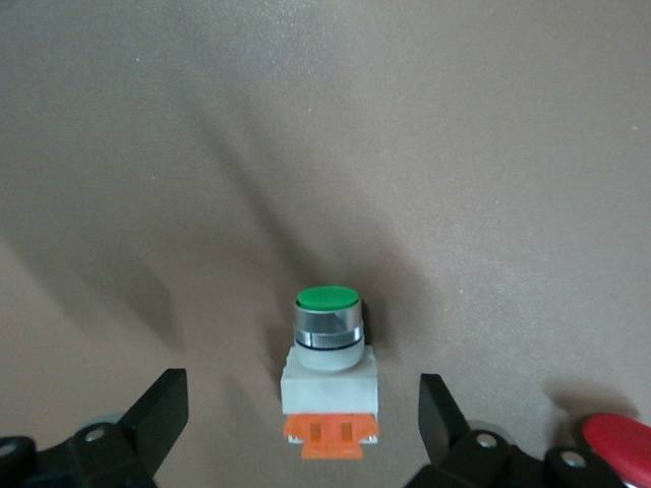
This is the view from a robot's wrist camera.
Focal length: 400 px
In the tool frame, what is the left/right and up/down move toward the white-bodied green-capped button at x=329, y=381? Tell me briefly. I'd say 0.4 inches right and 0.6 inches up.
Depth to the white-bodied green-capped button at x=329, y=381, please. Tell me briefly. The depth is 5.7 inches.
